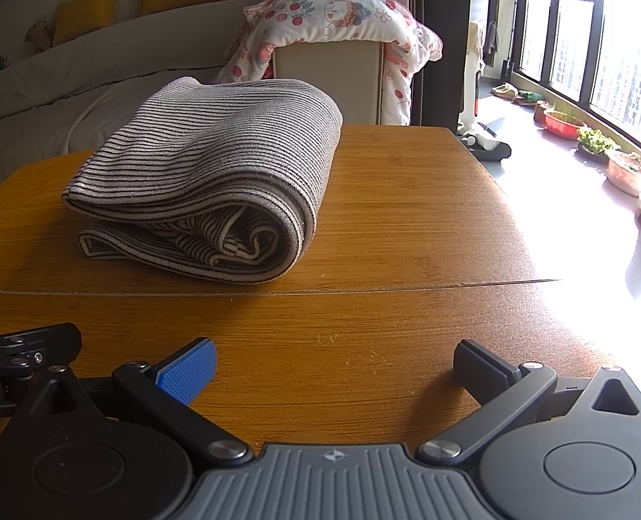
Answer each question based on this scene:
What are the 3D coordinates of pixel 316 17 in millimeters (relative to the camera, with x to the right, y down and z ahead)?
(-13, -482, 609)

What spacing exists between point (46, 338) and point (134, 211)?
0.09 metres

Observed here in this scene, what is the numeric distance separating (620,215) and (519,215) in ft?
5.29

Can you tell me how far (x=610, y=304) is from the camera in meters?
0.17

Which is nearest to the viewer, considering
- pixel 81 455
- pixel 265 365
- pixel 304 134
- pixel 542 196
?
pixel 81 455

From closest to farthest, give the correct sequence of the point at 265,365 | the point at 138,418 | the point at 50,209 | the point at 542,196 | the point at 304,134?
the point at 138,418
the point at 265,365
the point at 304,134
the point at 50,209
the point at 542,196

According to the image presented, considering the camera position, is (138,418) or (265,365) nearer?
(138,418)

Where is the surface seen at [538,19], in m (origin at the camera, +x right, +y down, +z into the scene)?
(2.015, -2.271, 2.399)

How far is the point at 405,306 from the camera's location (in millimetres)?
178

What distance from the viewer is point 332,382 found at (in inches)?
5.74

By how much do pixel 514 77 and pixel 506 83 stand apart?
27.5 centimetres

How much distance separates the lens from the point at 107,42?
1.20 m

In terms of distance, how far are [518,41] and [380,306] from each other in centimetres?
404.6

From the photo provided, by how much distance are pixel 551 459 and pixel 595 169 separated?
2260 millimetres

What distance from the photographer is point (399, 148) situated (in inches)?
13.24

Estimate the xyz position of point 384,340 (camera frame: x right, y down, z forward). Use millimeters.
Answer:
(29, 37, 162)

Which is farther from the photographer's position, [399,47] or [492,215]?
[399,47]

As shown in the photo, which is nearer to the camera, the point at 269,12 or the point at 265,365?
the point at 265,365

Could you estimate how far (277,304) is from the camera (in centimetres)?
18.1

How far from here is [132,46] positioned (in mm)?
1210

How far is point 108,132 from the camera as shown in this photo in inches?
31.52

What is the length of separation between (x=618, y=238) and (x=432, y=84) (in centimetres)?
99.3

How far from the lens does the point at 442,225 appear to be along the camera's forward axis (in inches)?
9.13
